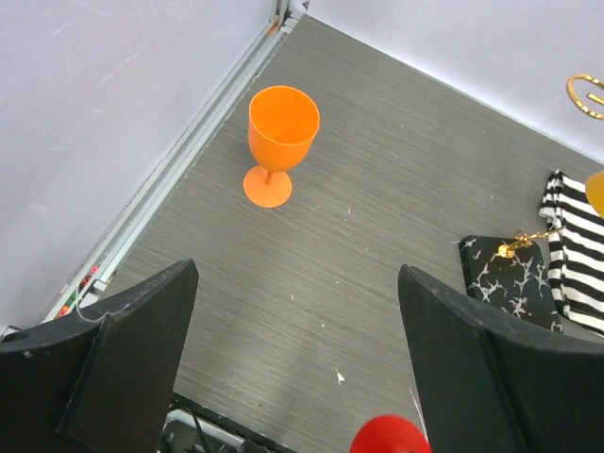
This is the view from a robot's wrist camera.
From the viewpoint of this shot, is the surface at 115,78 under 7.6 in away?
no

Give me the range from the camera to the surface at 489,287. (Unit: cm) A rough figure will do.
Close to 55 cm.

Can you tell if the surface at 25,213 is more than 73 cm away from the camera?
no

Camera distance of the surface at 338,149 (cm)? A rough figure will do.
Depth: 62 cm.

